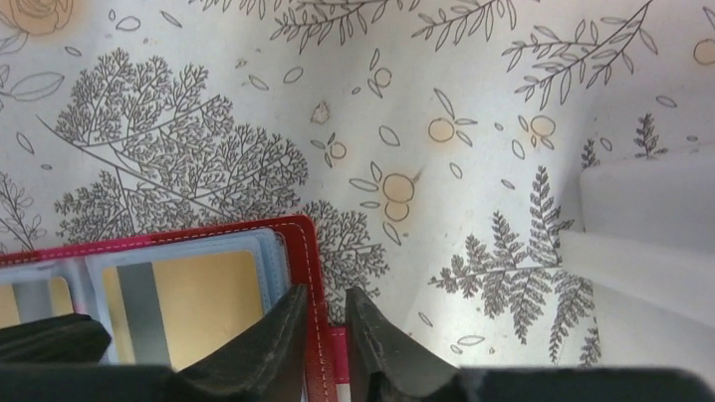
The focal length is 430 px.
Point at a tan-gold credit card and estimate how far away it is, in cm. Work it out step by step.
Location: (184, 302)
Edge pixels: (111, 322), (261, 302)
Apparent span = √((261 − 111)² + (322 − 302)²) = 151 px
Real span ≈ 5.5 cm
Distance = focal length × real span ÷ apparent span = 430 × 5.5 ÷ 151 = 15.7 cm
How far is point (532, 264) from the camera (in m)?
0.150
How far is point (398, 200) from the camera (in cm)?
14.9
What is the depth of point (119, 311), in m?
0.153
